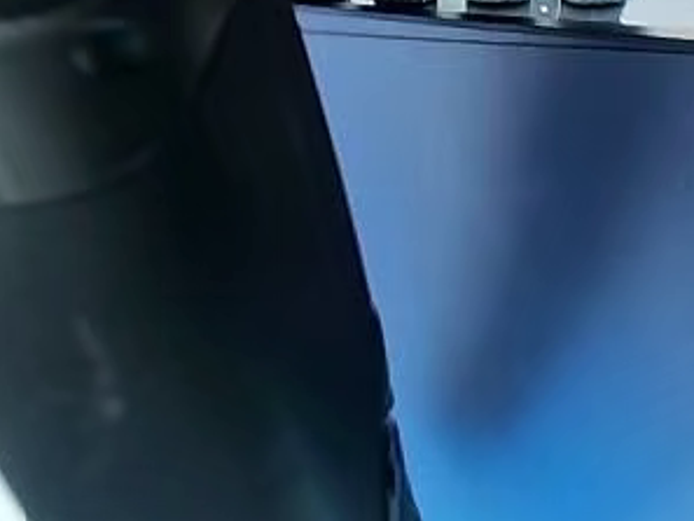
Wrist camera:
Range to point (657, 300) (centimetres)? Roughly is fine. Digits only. 9
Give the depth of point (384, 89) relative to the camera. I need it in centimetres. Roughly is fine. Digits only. 9
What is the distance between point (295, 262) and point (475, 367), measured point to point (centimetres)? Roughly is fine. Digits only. 5
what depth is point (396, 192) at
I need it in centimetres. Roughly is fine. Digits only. 10
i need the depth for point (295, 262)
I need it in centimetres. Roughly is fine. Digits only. 6
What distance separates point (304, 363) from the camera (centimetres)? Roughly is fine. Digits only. 7
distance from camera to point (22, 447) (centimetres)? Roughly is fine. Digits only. 7
